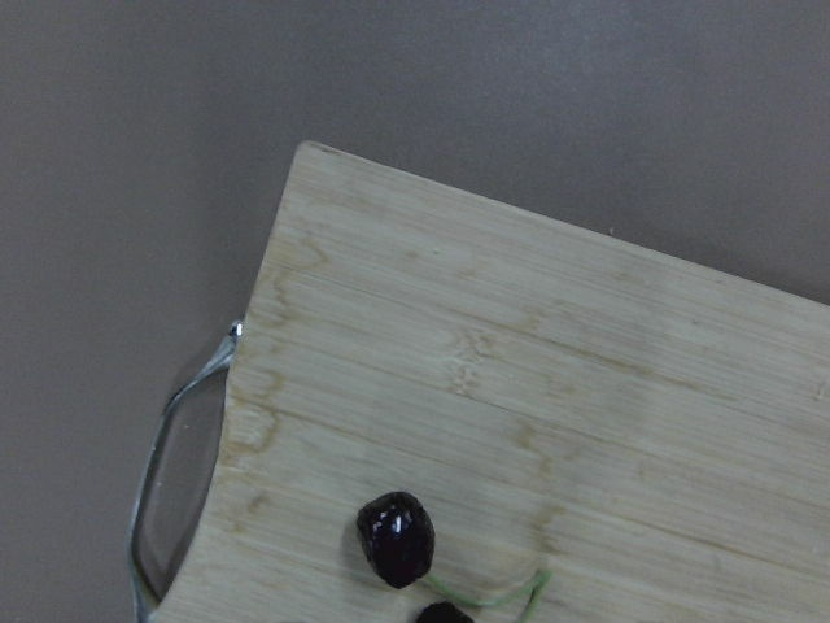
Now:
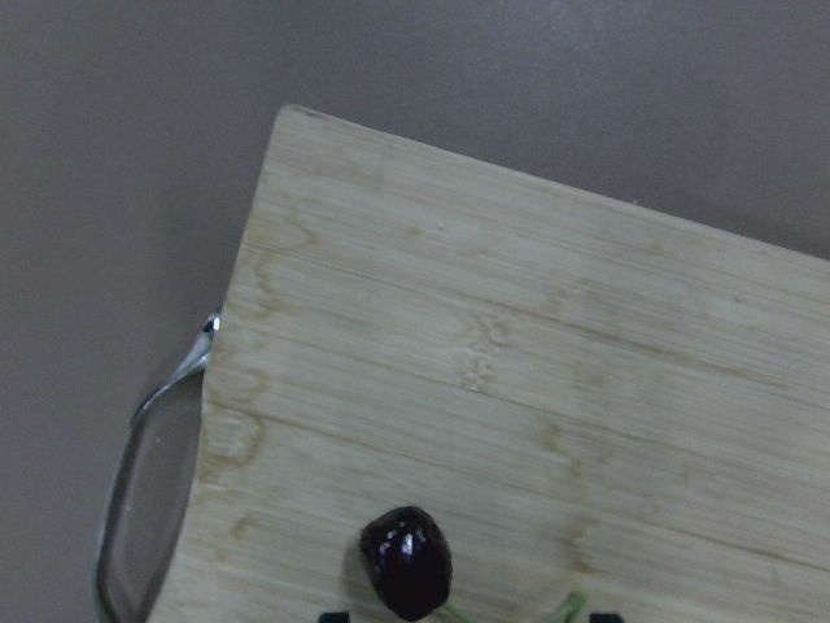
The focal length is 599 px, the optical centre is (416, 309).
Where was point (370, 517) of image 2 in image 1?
[367, 499]
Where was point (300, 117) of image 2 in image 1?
[316, 152]
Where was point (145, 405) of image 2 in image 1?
[176, 397]
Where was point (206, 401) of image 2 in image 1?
[229, 396]
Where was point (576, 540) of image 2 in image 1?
[544, 525]
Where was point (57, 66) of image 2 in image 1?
[103, 96]
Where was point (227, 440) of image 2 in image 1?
[246, 430]
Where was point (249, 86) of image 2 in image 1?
[272, 118]
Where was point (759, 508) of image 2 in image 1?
[705, 504]
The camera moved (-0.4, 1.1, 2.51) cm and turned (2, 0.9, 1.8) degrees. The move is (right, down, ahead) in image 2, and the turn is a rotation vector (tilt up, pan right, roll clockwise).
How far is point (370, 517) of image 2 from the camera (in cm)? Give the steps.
In image 1: (367, 499)
Lens distortion: small
Without the rotation = (367, 499) rotated by (-2, -0.9, -1.8) degrees = (363, 524)
Shift in x = 363 - 370 = -7 px, too small to triangulate
Depth by eye ≈ 16.7 cm
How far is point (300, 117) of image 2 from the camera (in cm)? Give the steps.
In image 1: (316, 152)
Lens distortion: small
Without the rotation = (316, 152) rotated by (-2, -0.9, -1.8) degrees = (303, 177)
Shift in y = 177 - 117 = 60 px
Pixels from centre = 177 - 309 = -132 px
Depth = (focal length × move down - pixels from centre × move ahead) / shift = (599 × 1.1 - (-132) × 2.51) / 60 = (658.9 - (-331.32)) / 60 = 990.22 / 60 = 16.5 cm
